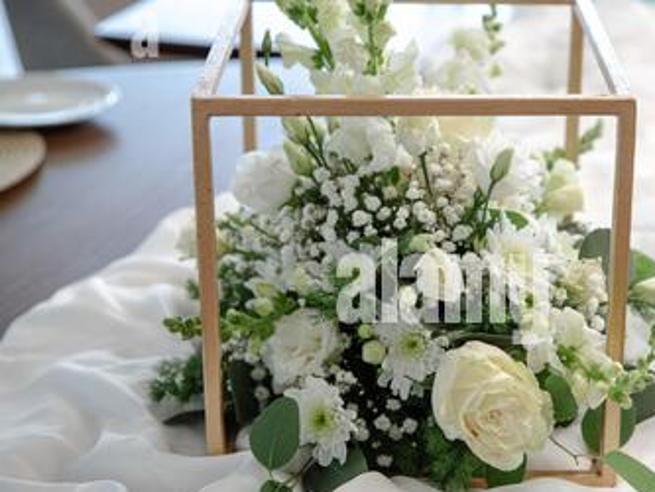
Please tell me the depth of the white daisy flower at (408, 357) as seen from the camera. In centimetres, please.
122.5

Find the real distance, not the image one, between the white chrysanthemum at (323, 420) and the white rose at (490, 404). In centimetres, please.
9.8

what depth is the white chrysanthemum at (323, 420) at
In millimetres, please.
1224

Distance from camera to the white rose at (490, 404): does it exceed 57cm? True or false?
true

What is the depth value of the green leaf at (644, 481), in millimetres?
1236

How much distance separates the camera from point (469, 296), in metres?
1.232

